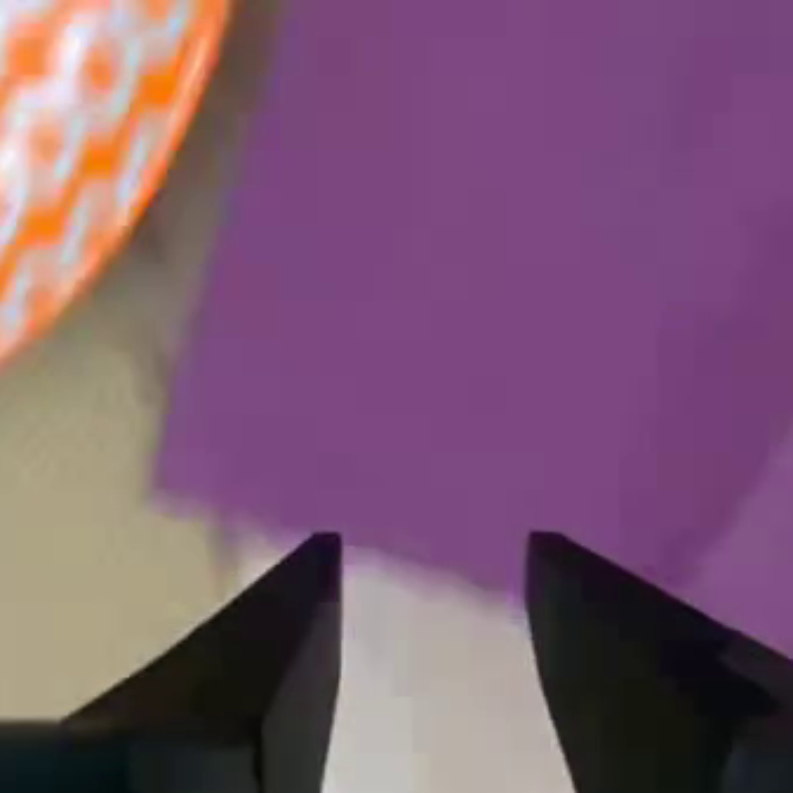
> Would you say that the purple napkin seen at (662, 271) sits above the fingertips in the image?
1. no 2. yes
2. yes
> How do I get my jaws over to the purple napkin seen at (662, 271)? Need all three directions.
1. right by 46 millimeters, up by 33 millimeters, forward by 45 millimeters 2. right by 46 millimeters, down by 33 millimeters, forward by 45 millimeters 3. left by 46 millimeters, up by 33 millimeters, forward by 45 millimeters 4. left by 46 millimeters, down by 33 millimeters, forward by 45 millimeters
1. right by 46 millimeters, up by 33 millimeters, forward by 45 millimeters
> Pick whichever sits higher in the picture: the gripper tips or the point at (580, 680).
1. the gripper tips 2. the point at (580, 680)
1. the gripper tips
